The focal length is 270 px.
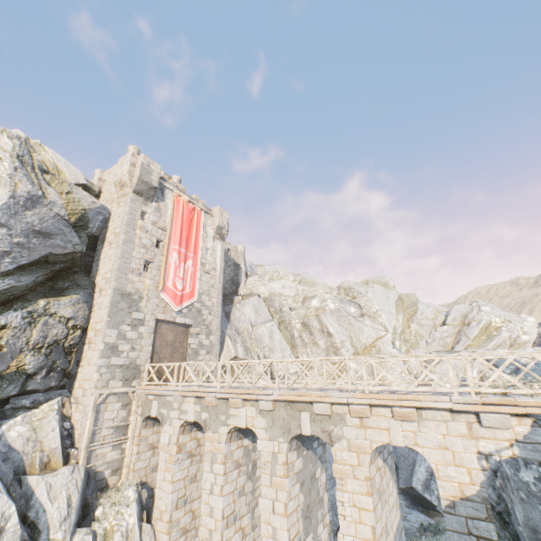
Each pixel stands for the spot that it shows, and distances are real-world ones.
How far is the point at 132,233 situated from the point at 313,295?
20.5m

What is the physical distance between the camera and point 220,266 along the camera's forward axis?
2356 centimetres

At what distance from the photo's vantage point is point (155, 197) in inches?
752

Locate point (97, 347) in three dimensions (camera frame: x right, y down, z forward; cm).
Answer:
(-924, 409, 1446)

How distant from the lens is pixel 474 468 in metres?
7.31

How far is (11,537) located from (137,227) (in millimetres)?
14302

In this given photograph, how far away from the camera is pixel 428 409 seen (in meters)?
8.21

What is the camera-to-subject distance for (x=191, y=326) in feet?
64.5

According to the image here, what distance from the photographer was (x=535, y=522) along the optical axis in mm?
8828

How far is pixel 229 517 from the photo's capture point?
11055 millimetres

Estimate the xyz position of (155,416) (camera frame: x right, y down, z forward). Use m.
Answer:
(-6.02, 7.61, 14.11)

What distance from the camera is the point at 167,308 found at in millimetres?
18234

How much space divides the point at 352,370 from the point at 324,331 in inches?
180

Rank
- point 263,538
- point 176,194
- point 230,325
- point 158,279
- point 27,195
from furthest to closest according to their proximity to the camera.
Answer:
1. point 230,325
2. point 176,194
3. point 158,279
4. point 27,195
5. point 263,538

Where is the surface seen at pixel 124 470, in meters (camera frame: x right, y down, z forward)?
(-7.51, 10.29, 13.93)

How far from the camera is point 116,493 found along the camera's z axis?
491 inches

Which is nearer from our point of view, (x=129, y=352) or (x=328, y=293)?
(x=129, y=352)

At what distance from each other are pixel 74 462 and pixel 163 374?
18.8 ft

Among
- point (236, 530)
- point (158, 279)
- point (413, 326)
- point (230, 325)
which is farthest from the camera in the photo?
point (413, 326)

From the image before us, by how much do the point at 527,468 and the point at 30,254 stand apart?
21623mm

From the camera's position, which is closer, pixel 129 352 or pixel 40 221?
pixel 40 221

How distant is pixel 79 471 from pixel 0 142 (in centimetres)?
1603

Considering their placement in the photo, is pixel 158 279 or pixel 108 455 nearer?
pixel 108 455
